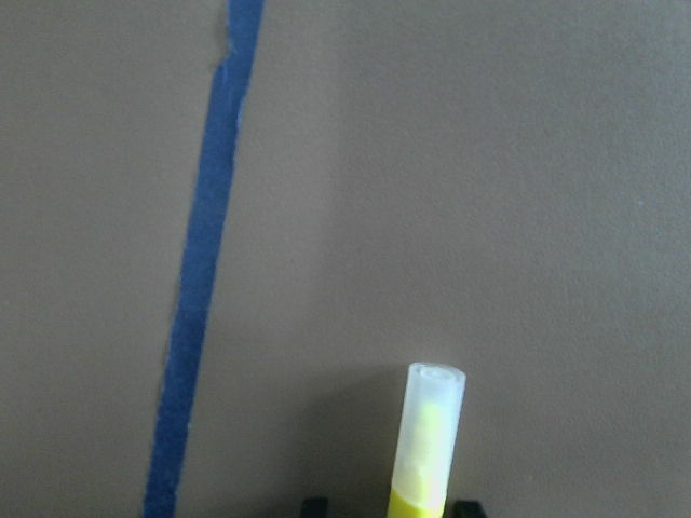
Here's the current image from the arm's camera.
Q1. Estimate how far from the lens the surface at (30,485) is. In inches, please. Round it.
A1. About 6in.

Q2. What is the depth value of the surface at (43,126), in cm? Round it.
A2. 14cm, roughly.

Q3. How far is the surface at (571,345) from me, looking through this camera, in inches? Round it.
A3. 6in from the camera.

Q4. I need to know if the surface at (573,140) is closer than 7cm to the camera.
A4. no

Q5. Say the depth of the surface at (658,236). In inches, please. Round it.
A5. It's about 5in away.

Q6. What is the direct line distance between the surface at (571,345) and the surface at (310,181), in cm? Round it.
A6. Straight line: 9cm.

